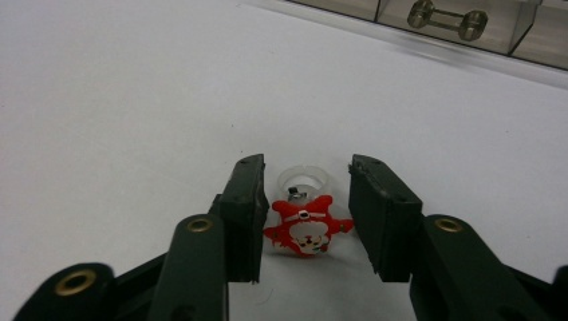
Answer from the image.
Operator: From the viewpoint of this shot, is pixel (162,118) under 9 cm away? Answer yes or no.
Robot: no
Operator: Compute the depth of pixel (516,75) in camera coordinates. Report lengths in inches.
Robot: around 5.6 in
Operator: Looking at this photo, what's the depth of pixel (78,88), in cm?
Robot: around 15.6 cm
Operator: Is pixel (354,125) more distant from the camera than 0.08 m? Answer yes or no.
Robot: yes
